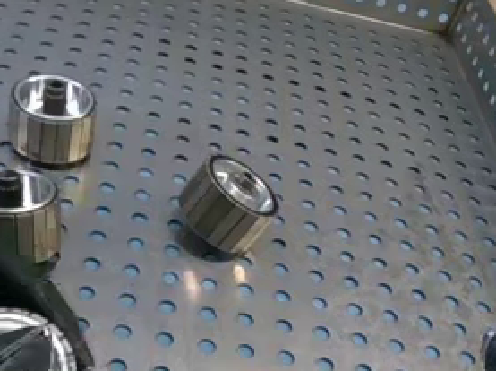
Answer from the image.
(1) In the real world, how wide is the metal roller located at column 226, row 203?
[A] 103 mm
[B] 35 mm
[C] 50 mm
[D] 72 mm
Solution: [B]
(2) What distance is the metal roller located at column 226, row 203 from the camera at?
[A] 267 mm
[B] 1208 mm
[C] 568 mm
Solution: [A]
